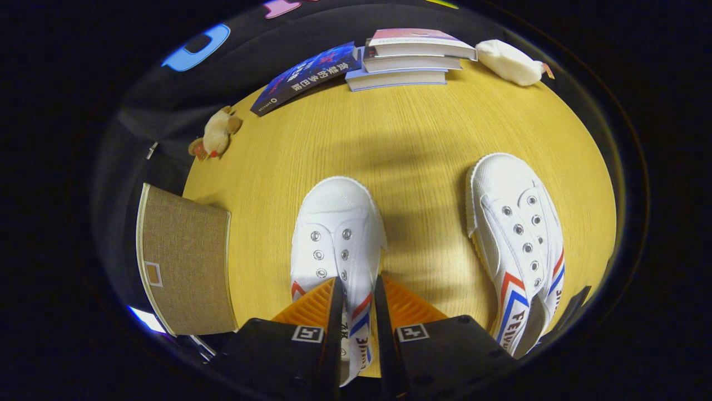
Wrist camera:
Order the spot at pixel column 428, row 159 and the spot at pixel column 275, row 147 by distance to the camera: which is closest?
Options: the spot at pixel column 275, row 147 | the spot at pixel column 428, row 159
Answer: the spot at pixel column 428, row 159
What is the depth value of the yellow counter near column 411, row 133?
Options: 20 centimetres | 35 centimetres
Answer: 20 centimetres
Range to the spot at pixel column 473, row 115?
Options: 18 centimetres | 9 centimetres | 2 centimetres | 5 centimetres
Answer: 18 centimetres
